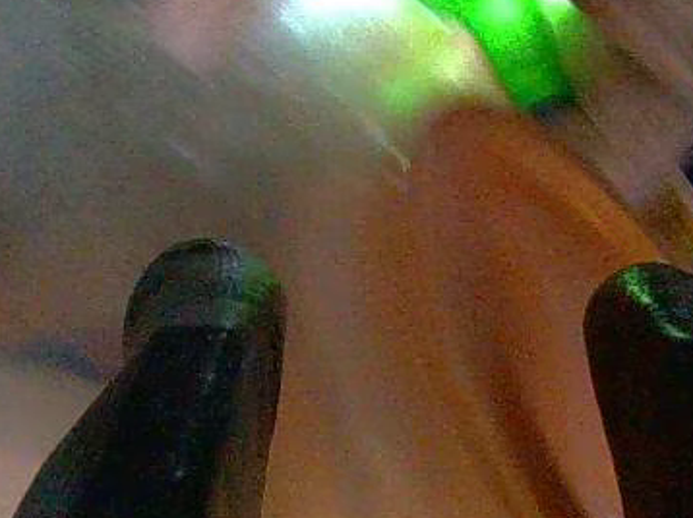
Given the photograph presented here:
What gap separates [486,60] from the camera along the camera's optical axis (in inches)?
14.19

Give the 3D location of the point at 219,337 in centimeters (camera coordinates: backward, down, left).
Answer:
(-7.8, 0.8, 1.2)

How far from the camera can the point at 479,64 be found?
0.36 meters

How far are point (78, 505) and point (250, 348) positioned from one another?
0.02 meters

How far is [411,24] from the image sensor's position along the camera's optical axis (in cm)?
36.4

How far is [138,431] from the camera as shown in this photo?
2.58 inches

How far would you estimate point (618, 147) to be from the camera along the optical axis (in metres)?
0.34

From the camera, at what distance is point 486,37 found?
358mm

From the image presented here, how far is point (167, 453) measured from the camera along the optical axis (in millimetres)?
63

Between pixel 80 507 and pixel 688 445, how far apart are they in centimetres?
5.3

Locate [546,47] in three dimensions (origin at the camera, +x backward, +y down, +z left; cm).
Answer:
(-34.3, -9.4, -8.9)

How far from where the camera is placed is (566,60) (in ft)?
1.12

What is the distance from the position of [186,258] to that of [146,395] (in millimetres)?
32

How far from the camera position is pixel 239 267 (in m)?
0.10

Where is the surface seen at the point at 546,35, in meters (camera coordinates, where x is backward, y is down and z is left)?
(-0.343, -0.100, -0.089)

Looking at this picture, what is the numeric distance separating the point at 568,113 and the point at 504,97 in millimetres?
31
